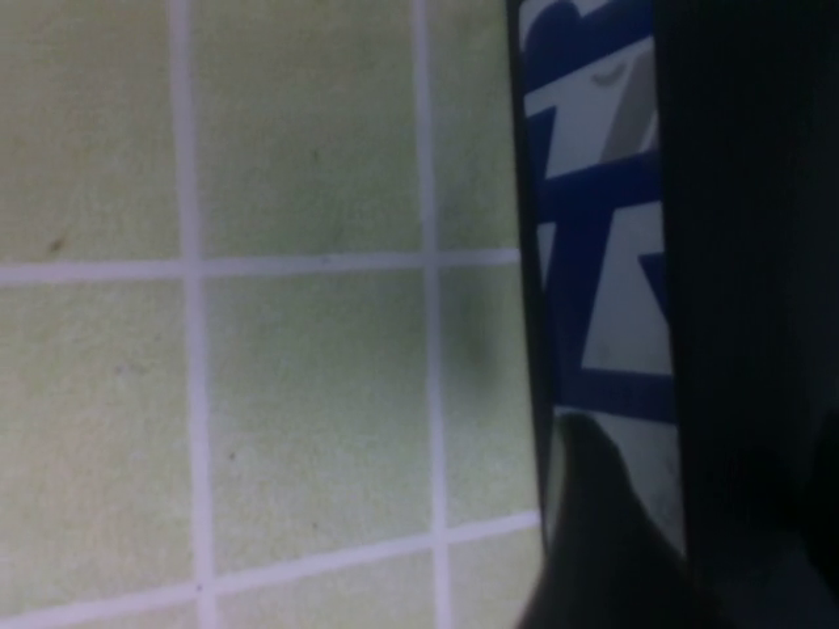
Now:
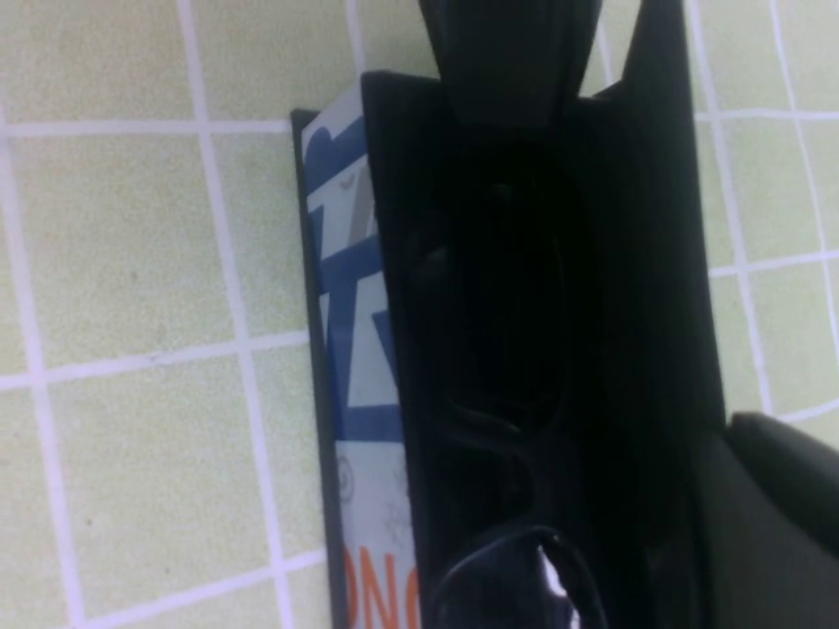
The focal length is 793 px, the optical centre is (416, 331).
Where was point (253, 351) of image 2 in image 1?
[441, 268]
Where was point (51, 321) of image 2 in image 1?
[213, 198]
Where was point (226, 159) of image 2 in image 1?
[438, 17]
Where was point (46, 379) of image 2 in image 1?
[201, 271]
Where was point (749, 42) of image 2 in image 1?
out of view
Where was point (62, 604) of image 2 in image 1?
[191, 552]
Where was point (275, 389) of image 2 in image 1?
[461, 320]
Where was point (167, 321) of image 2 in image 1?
[346, 218]
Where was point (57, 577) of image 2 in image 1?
[189, 517]
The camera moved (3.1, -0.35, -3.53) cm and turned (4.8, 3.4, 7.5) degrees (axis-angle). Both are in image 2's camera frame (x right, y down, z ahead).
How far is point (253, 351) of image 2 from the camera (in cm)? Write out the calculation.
Same point in image 1: (441, 268)
Lens distortion: small
Corrected for the turn = (441, 268) rotated by (-4.8, -3.4, -7.5) degrees = (390, 335)
Shift in x = 390 - 253 = 137 px
Pixels from centre = 390 - 416 = -26 px
Depth = (focal length * move right - pixels from centre * move ahead) / shift = (793 * 3.1 - (-26) * (-3.53)) / 137 = (2458.3 - 91.78) / 137 = 2366.52 / 137 = 17.3 cm
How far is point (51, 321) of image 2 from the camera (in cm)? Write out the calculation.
Same point in image 1: (213, 198)
Lens distortion: small
Corrected for the turn = (213, 198) rotated by (-4.8, -3.4, -7.5) degrees = (153, 294)
Shift in x = 153 - 51 = 102 px
Pixels from centre = 153 - 416 = -263 px
Depth = (focal length * move right - pixels from centre * move ahead) / shift = (793 * 3.1 - (-263) * (-3.53)) / 102 = (2458.3 - 928.39) / 102 = 1529.91 / 102 = 15.0 cm
